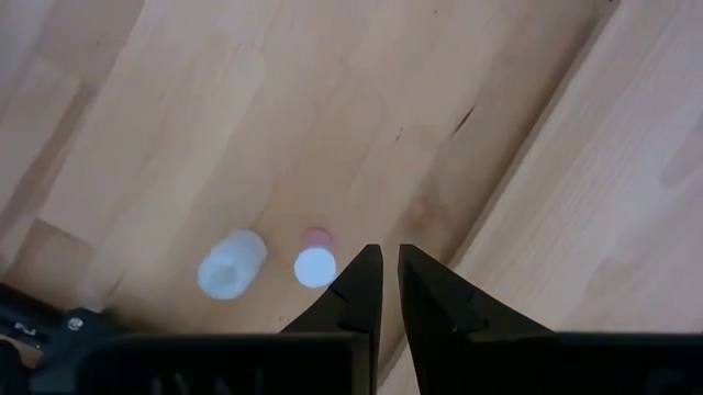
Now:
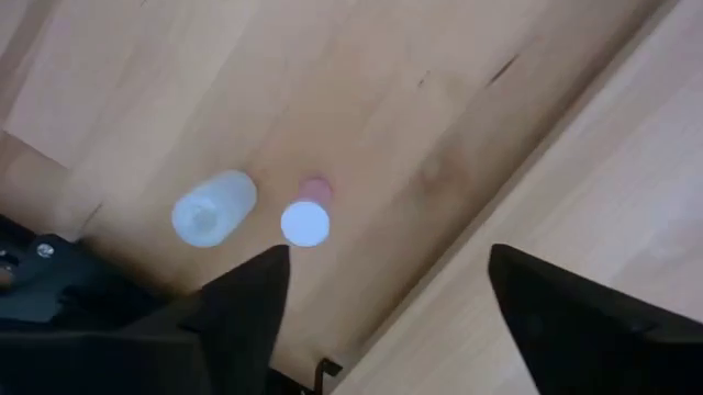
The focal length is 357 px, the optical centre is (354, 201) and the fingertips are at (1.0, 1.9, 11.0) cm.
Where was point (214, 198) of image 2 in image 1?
[233, 255]
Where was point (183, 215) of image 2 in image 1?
[207, 275]
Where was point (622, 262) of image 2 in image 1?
[585, 282]
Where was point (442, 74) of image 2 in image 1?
[413, 128]
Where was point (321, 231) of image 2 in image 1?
[330, 272]
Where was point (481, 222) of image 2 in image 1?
[464, 251]
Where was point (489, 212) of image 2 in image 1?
[470, 241]
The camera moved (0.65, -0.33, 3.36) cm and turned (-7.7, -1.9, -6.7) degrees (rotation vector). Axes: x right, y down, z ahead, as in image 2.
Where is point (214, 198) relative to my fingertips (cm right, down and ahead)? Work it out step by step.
In image 1: (233, 255)
Lens distortion: small
Without the rotation = (233, 255) rotated by (7.7, 1.9, 6.7) degrees = (244, 193)
Shift in x = 244 - 214 = 30 px
Pixels from centre = 244 - 354 = -110 px
Depth = (focal length · move right - pixels from centre · move ahead) / shift = (357 · 0.65 - (-110) · 3.36) / 30 = (232.05 - (-369.6)) / 30 = 601.65 / 30 = 20.1 cm
Right of the camera = (x - centre x) · depth / focal length = (214 - 354) · 20.1 / 357 = -7.9 cm
Down from the camera = (y - centre y) · depth / focal length = (198 - 201) · 20.1 / 357 = -0.2 cm
From the fingertips = (right, down, depth) - fingertips = (-7.9, -0.2, 20.1) - (1.0, 1.9, 11.0) = (-8.9, -2.1, 9.1) cm
Would the fingertips close on that exact spot? no
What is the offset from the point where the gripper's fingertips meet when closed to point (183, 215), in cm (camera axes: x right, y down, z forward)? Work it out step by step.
In image 1: (207, 275)
Lens distortion: small
Without the rotation = (207, 275) rotated by (7.7, 1.9, 6.7) degrees = (218, 209)
Shift in x = 218 - 183 = 35 px
Pixels from centre = 218 - 354 = -136 px
Depth = (focal length · move right - pixels from centre · move ahead) / shift = (357 · 0.65 - (-136) · 3.36) / 35 = (232.05 - (-456.96)) / 35 = 689.01 / 35 = 19.7 cm
Right of the camera = (x - centre x) · depth / focal length = (183 - 354) · 19.7 / 357 = -9.4 cm
Down from the camera = (y - centre y) · depth / focal length = (215 - 201) · 19.7 / 357 = 0.8 cm
From the fingertips = (right, down, depth) - fingertips = (-9.4, 0.8, 19.7) - (1.0, 1.9, 11.0) = (-10.4, -1.1, 8.7) cm
Would the fingertips close on that exact spot? no
